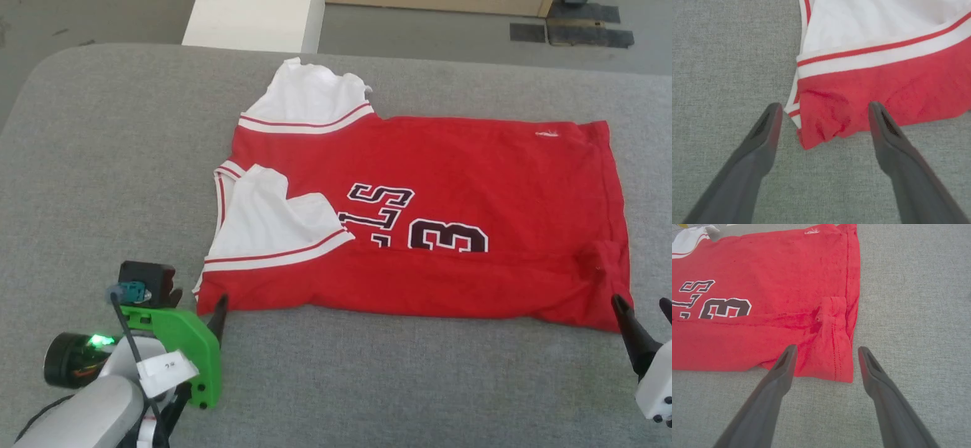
How far is the point at [678, 52] from me, looking through this camera (inches)? Format: JSON
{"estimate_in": 6.4}
What's the camera's distance to the point at [829, 191] (inches)? Format: JSON
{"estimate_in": 5.7}
Depth difference? the point at [933, 69] vs. the point at [750, 144]. Use inches. Format: JSON
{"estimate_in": 2.3}
Tell me how far into the scene the garment located at [931, 75] sits, measured from the camera. Use inches. Format: JSON
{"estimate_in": 5.5}
what's the real distance the point at [750, 144] to the garment located at [931, 75]
Use inches. Format: JSON
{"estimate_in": 4.7}
